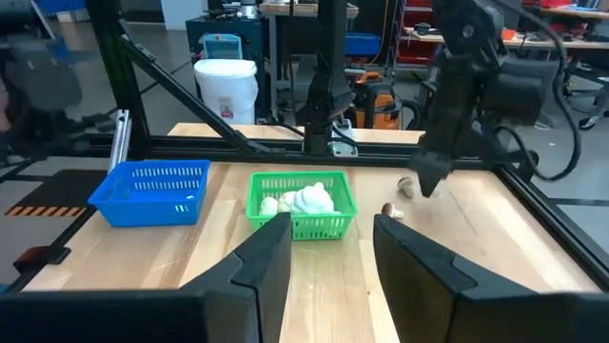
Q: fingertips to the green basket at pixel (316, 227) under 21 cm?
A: no
